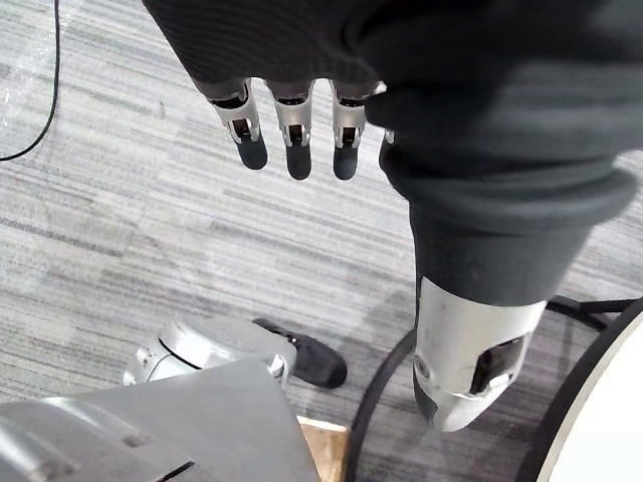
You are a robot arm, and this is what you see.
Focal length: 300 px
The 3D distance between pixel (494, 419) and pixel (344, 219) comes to 444 mm.
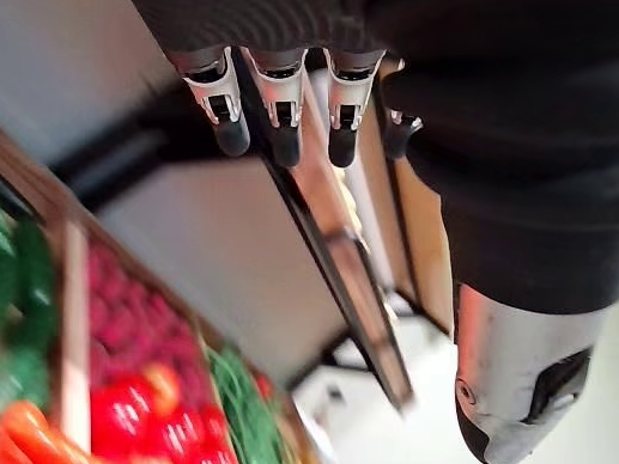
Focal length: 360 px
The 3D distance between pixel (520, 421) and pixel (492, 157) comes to 63 mm.
